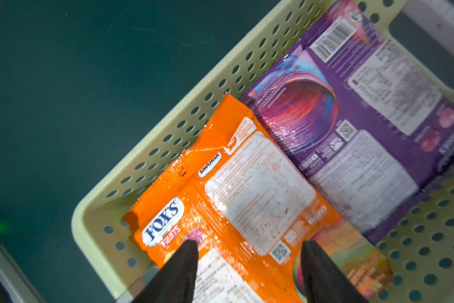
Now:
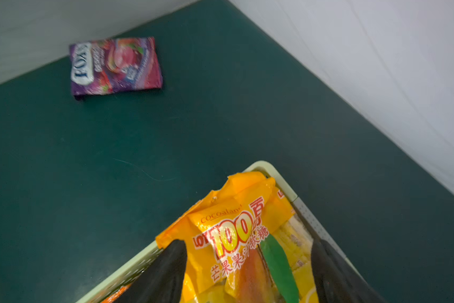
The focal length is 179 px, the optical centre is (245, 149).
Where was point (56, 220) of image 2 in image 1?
[95, 106]
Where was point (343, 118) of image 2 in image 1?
out of view
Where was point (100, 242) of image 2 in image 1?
[146, 122]
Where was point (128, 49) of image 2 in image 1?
out of view
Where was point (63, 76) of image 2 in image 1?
out of view
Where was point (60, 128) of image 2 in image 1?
[60, 3]
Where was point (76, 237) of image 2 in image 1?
[121, 119]
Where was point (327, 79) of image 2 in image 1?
out of view
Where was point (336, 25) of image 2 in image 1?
out of view
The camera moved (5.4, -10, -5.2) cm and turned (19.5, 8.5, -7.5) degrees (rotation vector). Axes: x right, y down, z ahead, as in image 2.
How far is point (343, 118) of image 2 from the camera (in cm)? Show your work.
Match in image 1: out of view, so can't triangulate
Estimated depth ≈ 40.3 cm
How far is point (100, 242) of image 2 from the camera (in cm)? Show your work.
Match in image 1: (146, 122)
Lens distortion: small, but non-square pixels can throw off triangulation
Estimated depth ≈ 25.5 cm
